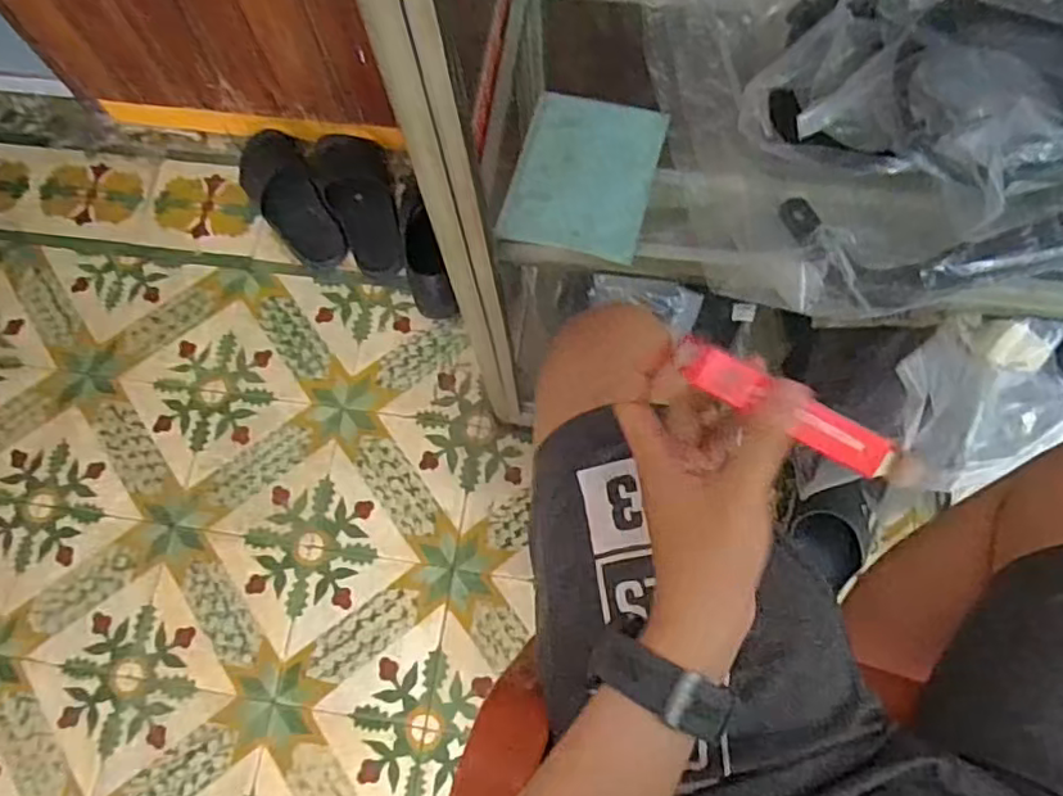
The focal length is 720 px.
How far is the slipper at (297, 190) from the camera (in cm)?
111.8
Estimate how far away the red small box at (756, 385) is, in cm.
33.6
